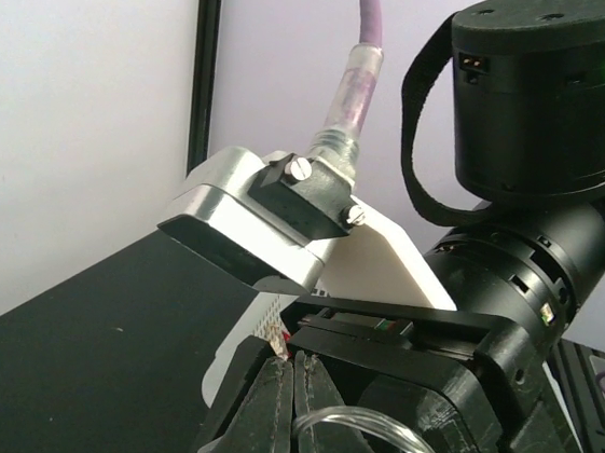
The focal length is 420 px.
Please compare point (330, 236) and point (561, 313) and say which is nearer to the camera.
point (330, 236)
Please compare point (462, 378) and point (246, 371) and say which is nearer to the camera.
point (462, 378)
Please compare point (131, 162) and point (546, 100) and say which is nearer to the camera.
point (546, 100)
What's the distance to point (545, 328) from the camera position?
14.0 cm
